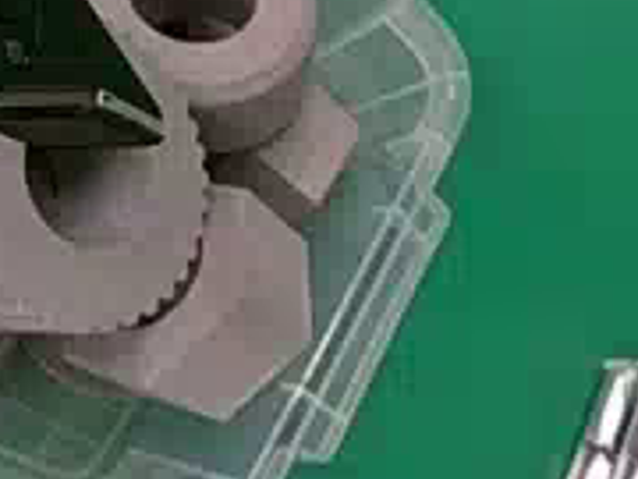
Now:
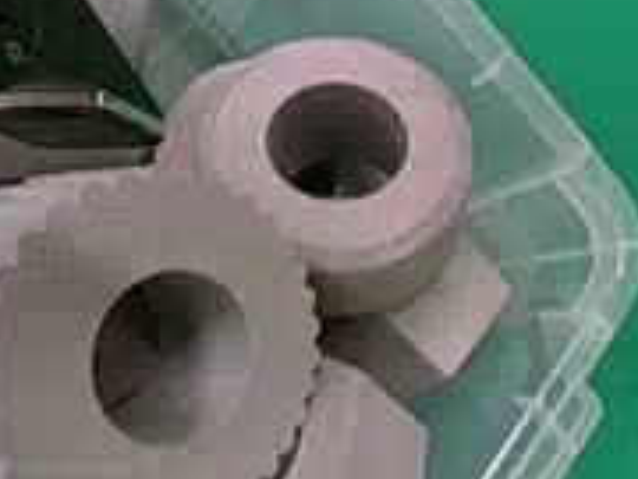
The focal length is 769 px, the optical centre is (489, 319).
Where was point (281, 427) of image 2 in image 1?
[186, 239]
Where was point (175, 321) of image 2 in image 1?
[71, 159]
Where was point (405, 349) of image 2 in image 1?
[278, 181]
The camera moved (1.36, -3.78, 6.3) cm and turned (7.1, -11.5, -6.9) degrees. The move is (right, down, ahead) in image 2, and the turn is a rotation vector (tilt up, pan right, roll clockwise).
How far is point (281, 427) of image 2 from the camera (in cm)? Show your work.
Match in image 1: (186, 239)
Lens distortion: small
Corrected for the turn = (186, 239) rotated by (-7.1, 11.5, 6.9) degrees = (360, 312)
Shift in y = 312 - 427 = -115 px
Pixels from centre = 312 - 319 = -7 px
Depth = (focal length * move down - pixels from centre * move ahead) / shift = (769 * (-3.78) - (-7) * 6.3) / (-115) = (-2906.82 - (-44.1)) / (-115) = -2862.72 / (-115) = 24.9 cm
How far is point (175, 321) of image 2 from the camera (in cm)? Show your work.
Match in image 1: (71, 159)
Lens distortion: small
Corrected for the turn = (71, 159) rotated by (-7.1, 11.5, 6.9) degrees = (273, 230)
Shift in x = 273 - 175 = 98 px
Pixels from centre = 273 - 489 = -216 px
Depth = (focal length * move right - pixels from centre * move ahead) / shift = (769 * 1.36 - (-216) * 6.3) / 98 = (1045.84 - (-1360.8)) / 98 = 2406.64 / 98 = 24.6 cm
